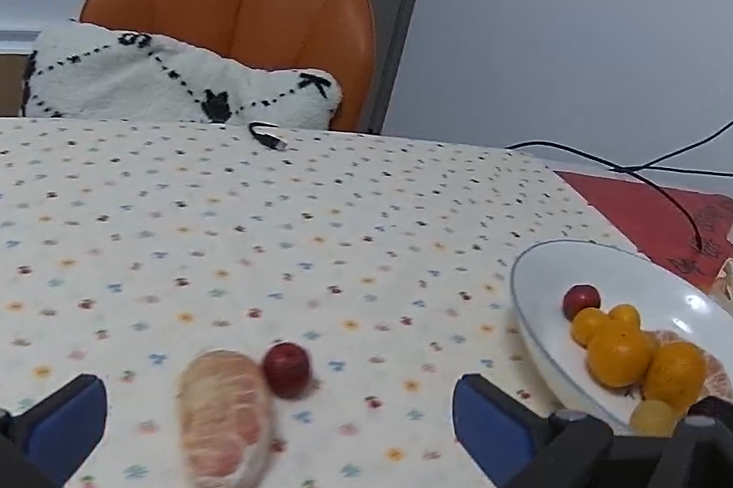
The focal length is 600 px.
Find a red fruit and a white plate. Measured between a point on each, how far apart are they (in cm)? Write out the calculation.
Red fruit: pixel (286, 365), depth: about 26.1 cm
White plate: pixel (549, 267), depth: about 35.7 cm
Offset in the image plane: about 17.4 cm
Depth offset = 35.7 - 26.1 = 9.6 cm
Total distance = sqrt(offset in the image plane^2 + depth offset^2) = sqrt(17.4^2 + 9.6^2) = 19.9 cm
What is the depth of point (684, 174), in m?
0.877
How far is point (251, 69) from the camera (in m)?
0.878
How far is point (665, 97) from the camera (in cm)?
91.2
